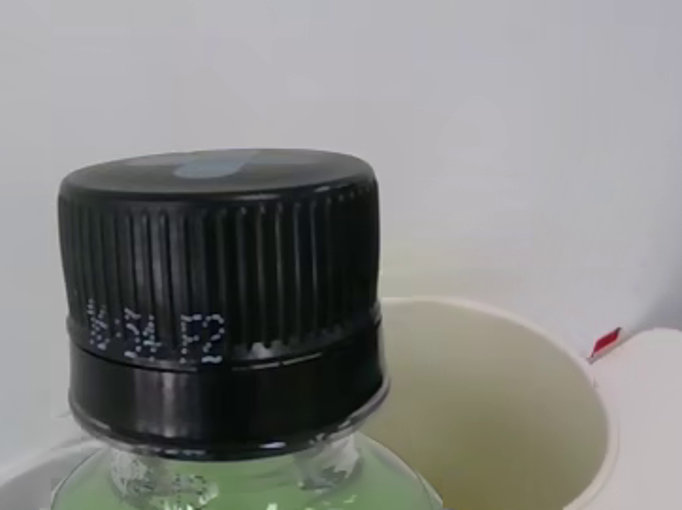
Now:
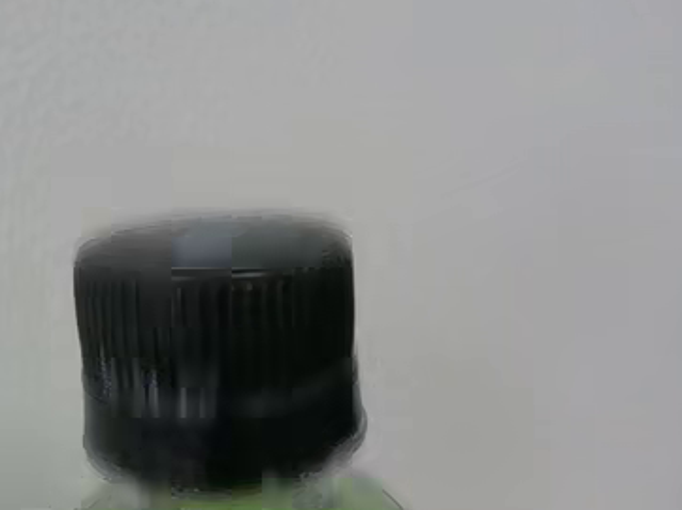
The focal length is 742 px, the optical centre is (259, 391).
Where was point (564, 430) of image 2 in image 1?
[580, 127]
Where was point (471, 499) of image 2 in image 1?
[518, 167]
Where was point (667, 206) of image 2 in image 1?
out of view
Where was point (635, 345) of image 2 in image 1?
[633, 69]
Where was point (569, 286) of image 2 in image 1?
[585, 24]
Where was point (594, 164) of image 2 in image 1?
out of view
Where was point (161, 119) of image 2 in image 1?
out of view
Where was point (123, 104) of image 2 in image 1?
out of view
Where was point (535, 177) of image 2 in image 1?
out of view
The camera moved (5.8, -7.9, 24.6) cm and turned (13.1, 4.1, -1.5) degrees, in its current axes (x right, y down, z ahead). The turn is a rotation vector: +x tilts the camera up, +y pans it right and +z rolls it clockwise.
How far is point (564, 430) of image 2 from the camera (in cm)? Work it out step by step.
In image 1: (580, 127)
Lens distortion: small
Without the rotation = (580, 127) rotated by (-13.1, -4.1, 1.5) degrees = (509, 318)
Parallax in y = 318 - 430 = -112 px
Pixels from centre = 318 - 391 = -73 px
Depth = (focal length * move down - pixels from centre * move ahead) / parallax = (742 * (-7.9) - (-73) * 24.6) / (-112) = (-5861.8 - (-1795.8)) / (-112) = -4066 / (-112) = 36.3 cm
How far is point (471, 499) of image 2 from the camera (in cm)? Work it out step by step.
In image 1: (518, 167)
Lens distortion: small
Without the rotation = (518, 167) rotated by (-13.1, -4.1, 1.5) degrees = (454, 352)
Parallax in y = 352 - 499 = -147 px
Pixels from centre = 352 - 391 = -39 px
Depth = (focal length * move down - pixels from centre * move ahead) / parallax = (742 * (-7.9) - (-39) * 24.6) / (-147) = (-5861.8 - (-959.4)) / (-147) = -4902.4 / (-147) = 33.3 cm
